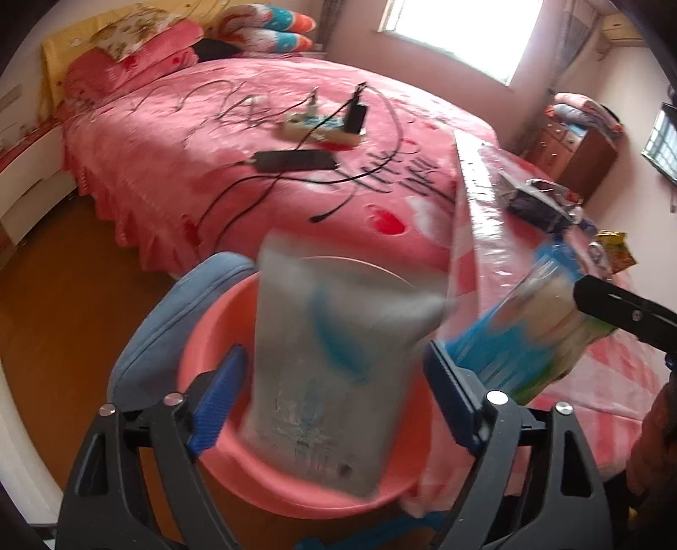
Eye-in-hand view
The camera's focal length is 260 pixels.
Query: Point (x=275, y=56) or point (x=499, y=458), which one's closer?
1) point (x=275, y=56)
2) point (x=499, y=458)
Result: 2)
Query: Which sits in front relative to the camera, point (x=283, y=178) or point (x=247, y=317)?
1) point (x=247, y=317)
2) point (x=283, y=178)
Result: 1)
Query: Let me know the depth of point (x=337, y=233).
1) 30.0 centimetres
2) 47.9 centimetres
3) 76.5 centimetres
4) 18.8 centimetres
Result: 1)
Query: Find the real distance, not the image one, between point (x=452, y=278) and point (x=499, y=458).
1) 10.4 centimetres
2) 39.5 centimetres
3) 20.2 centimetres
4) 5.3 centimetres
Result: 3)
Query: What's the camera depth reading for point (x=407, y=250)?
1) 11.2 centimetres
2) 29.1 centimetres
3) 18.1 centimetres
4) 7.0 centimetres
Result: 2)
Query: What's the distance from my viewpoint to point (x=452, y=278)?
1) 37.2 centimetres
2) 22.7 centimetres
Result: 2)
